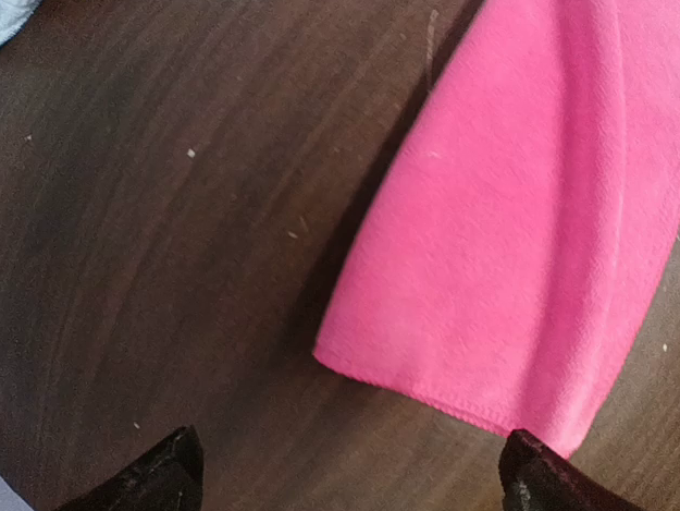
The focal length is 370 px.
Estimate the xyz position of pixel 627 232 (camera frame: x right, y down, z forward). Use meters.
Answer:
(0.127, -0.011, 0.128)

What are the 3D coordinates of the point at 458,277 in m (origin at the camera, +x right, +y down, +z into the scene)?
(0.044, 0.008, 0.131)

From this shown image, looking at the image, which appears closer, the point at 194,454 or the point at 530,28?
the point at 194,454

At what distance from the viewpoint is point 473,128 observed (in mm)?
128

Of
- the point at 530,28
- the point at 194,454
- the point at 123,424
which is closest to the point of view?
the point at 194,454

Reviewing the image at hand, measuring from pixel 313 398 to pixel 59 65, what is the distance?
21.7 cm

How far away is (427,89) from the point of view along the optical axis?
5.38 inches

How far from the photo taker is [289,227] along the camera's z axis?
0.140 metres

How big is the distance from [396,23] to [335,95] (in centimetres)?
4.5

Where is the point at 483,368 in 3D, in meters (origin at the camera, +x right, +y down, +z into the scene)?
(0.056, 0.044, 0.131)

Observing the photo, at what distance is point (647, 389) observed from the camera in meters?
0.137

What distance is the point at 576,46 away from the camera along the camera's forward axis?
0.407ft

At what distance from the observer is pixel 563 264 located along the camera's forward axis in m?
0.126

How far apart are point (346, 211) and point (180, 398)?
10.9 cm

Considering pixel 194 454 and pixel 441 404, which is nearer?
pixel 194 454

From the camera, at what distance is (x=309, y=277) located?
0.461ft

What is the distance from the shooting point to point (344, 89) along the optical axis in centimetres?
13.8

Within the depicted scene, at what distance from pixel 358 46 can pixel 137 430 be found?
0.666 feet

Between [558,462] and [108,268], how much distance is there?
0.180 meters

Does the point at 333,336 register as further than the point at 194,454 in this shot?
Yes

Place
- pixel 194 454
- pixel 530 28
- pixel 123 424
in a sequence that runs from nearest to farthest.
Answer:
pixel 194 454
pixel 530 28
pixel 123 424

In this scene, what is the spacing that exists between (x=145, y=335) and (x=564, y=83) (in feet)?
0.700

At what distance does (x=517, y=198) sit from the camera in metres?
0.129
